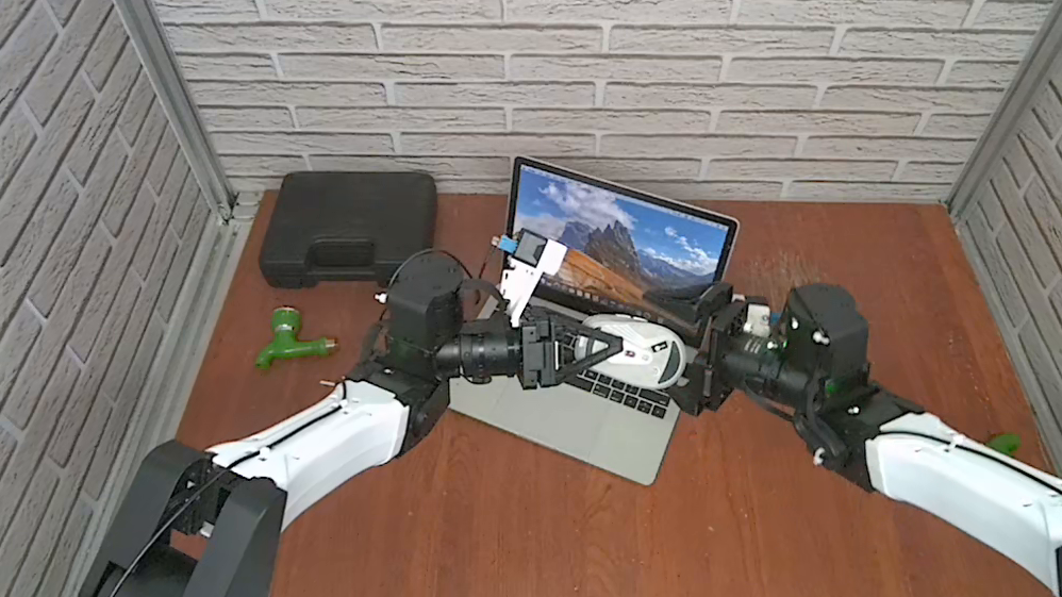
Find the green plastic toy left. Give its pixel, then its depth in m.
(287, 342), 1.043 m
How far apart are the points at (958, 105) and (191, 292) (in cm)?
117.5
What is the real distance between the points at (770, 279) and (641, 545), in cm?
45.6
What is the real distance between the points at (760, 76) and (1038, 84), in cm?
37.2
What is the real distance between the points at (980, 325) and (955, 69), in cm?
36.1
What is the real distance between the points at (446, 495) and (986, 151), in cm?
92.8
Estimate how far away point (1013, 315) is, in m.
1.135
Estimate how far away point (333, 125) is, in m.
1.162
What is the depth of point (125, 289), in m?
0.995
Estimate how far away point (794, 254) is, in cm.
116.7
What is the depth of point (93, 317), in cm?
92.6
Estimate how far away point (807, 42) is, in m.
1.053
